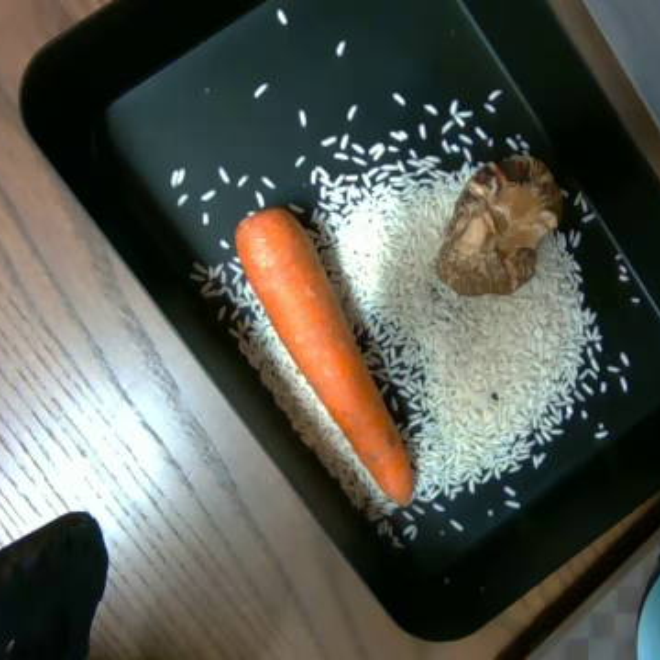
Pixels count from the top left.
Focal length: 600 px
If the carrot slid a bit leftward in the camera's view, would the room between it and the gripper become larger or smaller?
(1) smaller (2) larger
(2) larger
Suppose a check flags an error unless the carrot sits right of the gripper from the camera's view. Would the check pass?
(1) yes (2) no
(2) no
